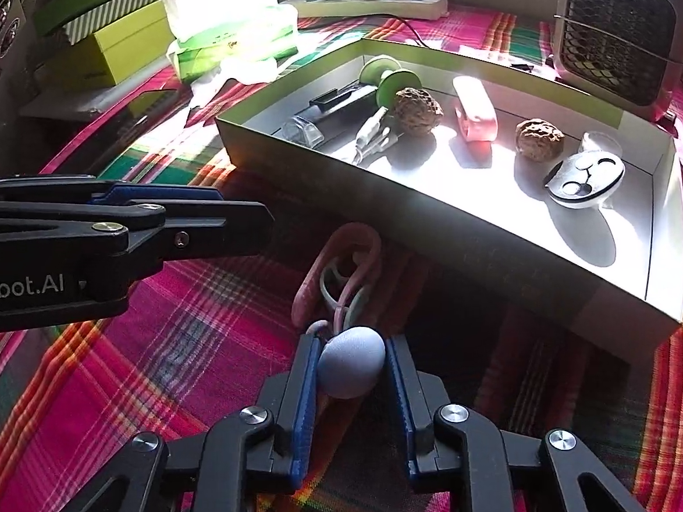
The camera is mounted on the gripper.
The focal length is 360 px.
[INFO] lens-to-white ball at (352, 358) distance: 10.7 cm
[INFO] width across the white ball at (352, 358): 1.9 cm
[INFO] range the box at (468, 224) to the white ball at (352, 358): 6.1 cm
